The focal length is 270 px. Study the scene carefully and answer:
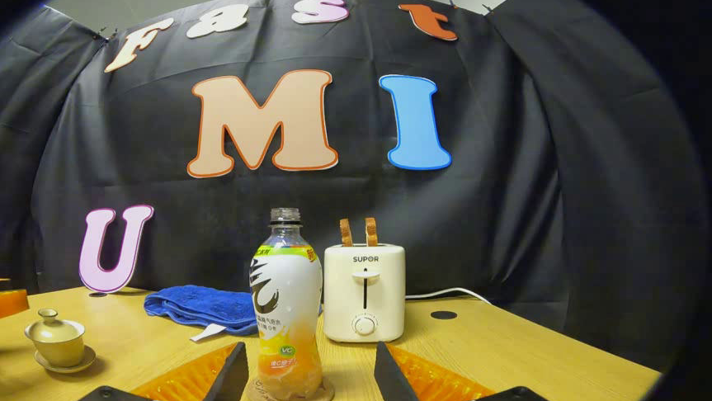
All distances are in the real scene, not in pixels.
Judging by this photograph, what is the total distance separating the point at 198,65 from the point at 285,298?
848 mm

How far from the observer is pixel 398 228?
0.69 meters

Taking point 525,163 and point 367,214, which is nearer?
point 367,214

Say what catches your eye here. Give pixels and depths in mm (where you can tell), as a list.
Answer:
- round cork coaster [289,398]: 180 mm
- counter [530,360]
- teacup [56,340]
- water bottle [285,306]

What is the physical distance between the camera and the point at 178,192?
2.020 feet

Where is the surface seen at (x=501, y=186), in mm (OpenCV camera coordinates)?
(481, -65, 789)

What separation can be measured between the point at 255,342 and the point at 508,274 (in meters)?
0.71

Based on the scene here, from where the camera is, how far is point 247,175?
0.62 meters

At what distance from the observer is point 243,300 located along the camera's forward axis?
484 millimetres

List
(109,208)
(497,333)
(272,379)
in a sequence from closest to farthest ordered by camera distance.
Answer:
(272,379) → (497,333) → (109,208)

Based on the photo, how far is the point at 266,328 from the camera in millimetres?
191

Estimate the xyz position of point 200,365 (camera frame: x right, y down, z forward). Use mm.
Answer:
(-73, 90, 88)

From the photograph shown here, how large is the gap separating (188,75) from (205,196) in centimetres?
45.9

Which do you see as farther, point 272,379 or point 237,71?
point 237,71

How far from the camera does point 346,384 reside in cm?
23.6

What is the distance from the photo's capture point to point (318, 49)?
0.70m

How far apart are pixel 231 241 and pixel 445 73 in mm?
929

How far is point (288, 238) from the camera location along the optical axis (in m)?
0.22
